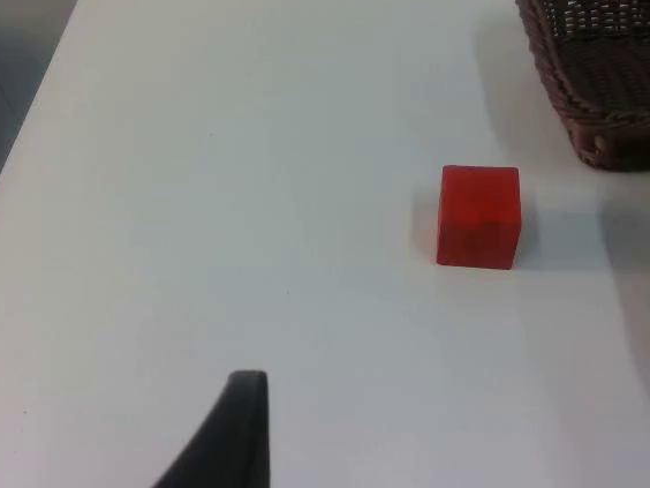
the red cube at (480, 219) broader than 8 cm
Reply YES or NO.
NO
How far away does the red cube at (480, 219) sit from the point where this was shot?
about 44.1 cm
